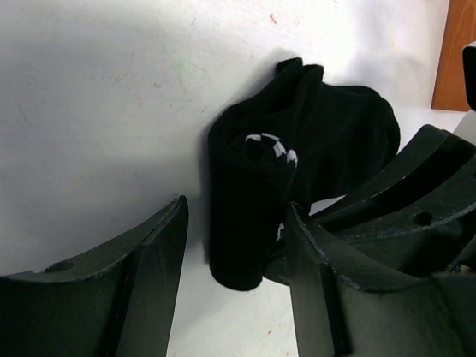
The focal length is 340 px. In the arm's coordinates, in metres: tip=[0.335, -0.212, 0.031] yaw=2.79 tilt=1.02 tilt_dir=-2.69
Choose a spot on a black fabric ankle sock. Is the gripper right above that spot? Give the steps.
Black fabric ankle sock: pixel (307, 139)
Going straight down, the gripper lands at: (235, 208)
Offset right in the image ≈ 0.075 m
Offset up in the image ≈ 0.022 m
Image right, in the arm's axes = (cos(yaw), sin(yaw)) = (cos(2.79), sin(2.79)) = (-0.939, 0.344)
Image up, in the arm's axes = (-sin(yaw), cos(yaw)) = (-0.344, -0.939)
Move = offset right × image right + offset up × image up = 0.075 × (-0.939, 0.344) + 0.022 × (-0.344, -0.939) = (-0.078, 0.005) m
New position = tip + move = (0.335, -0.212) + (-0.078, 0.005) = (0.257, -0.207) m
Distance to move = √((-0.078)² + 0.005²) = 0.078 m
Lined up (within 0.02 m)? 0.078 ≥ 0.02, so no
